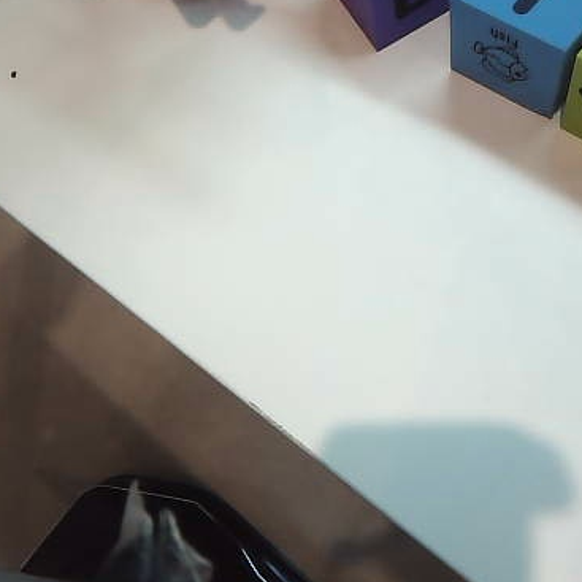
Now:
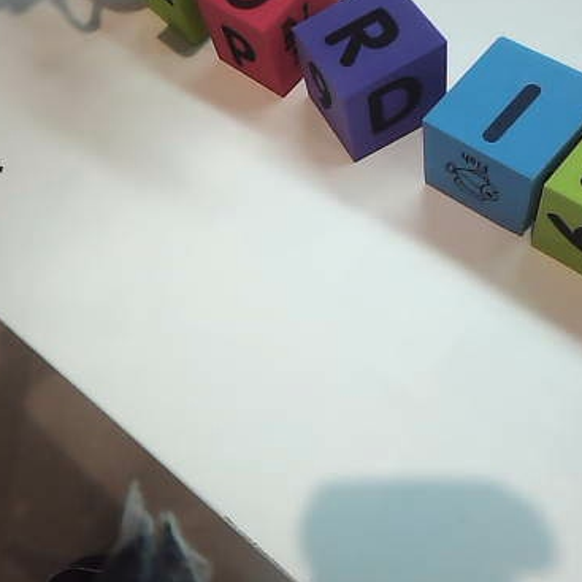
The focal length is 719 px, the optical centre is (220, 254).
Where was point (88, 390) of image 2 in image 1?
[110, 289]
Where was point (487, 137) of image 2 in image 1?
[518, 9]
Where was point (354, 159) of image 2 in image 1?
[377, 48]
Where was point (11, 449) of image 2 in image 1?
[36, 377]
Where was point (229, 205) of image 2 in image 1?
[247, 101]
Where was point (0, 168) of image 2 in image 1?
[13, 74]
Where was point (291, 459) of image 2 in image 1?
[314, 347]
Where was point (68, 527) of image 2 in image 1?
[95, 449]
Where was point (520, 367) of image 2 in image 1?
[548, 249]
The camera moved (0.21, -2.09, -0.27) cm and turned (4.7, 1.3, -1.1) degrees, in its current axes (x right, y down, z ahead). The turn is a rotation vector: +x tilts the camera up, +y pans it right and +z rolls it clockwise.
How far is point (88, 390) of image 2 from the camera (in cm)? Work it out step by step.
In image 1: (110, 289)
Lens distortion: small
Without the rotation = (110, 289) rotated by (-4.7, -1.3, 1.1) degrees = (91, 346)
Shift in y = 346 − 390 = -44 px
Pixels from centre = 346 − 254 = 92 px
Depth = (focal length × move down − pixels from centre × move ahead) / shift = (719 × (-2.09) − 92 × (-0.27)) / (-44) = (-1502.71 − (-24.84)) / (-44) = -1477.87 / (-44) = 33.6 cm
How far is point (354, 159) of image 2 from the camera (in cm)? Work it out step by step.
In image 1: (377, 48)
Lens distortion: small
Without the rotation = (377, 48) rotated by (-4.7, -1.3, 1.1) degrees = (360, 114)
Shift in y = 114 − 159 = -45 px
Pixels from centre = 114 − 254 = -140 px
Depth = (focal length × move down − pixels from centre × move ahead) / shift = (719 × (-2.09) − (-140) × (-0.27)) / (-45) = (-1502.71 − 37.8) / (-45) = -1540.51 / (-45) = 34.2 cm
